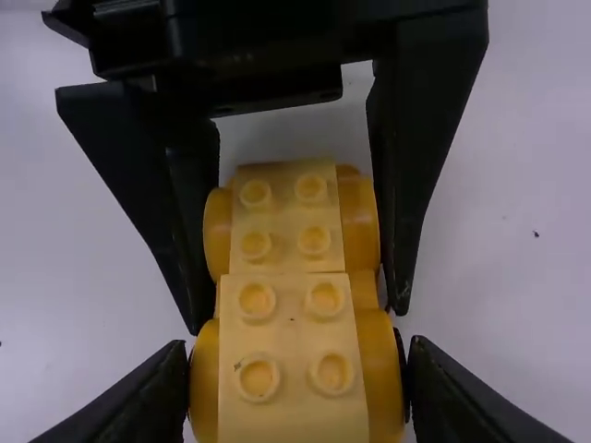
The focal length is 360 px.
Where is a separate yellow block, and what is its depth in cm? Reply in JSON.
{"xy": [286, 212], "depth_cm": 10.6}
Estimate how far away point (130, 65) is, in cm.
8.8
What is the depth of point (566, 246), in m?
0.129
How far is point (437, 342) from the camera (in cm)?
12.0
